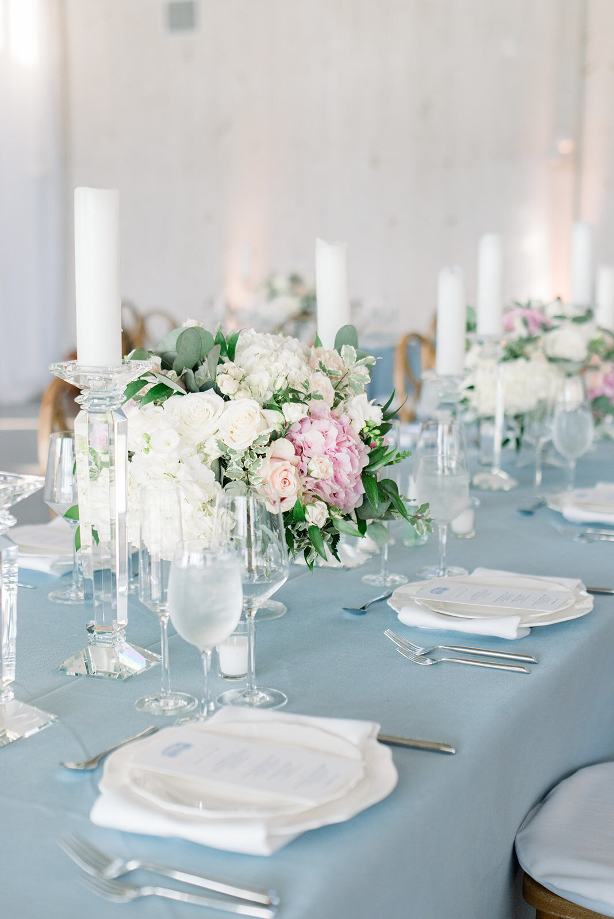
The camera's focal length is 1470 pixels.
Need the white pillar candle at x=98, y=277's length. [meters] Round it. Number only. 0.2
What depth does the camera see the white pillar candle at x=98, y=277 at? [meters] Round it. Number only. 1.6
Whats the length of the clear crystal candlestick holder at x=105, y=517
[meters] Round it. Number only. 0.3
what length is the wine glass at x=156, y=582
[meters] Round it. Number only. 0.2
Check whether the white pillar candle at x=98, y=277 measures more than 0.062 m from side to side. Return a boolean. False
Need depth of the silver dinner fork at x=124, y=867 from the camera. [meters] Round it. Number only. 1.2
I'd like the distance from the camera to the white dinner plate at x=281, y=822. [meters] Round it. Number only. 1.2
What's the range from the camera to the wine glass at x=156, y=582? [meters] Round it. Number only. 1.5
